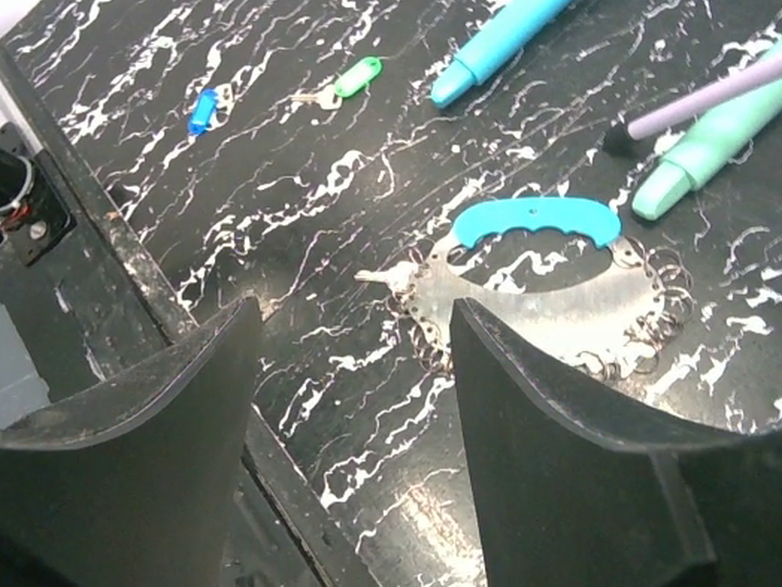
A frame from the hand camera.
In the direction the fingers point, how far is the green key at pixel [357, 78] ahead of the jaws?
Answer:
36.9 centimetres
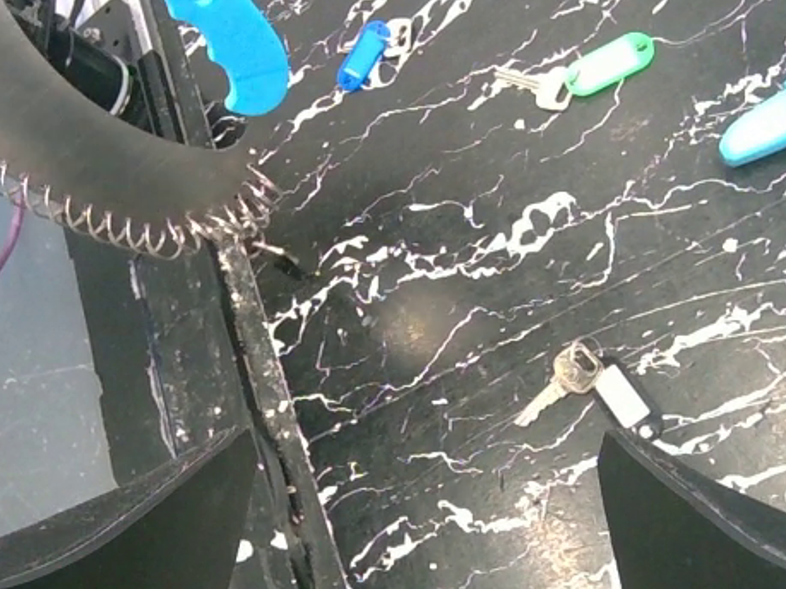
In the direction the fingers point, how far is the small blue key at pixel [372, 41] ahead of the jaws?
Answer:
35.7 centimetres
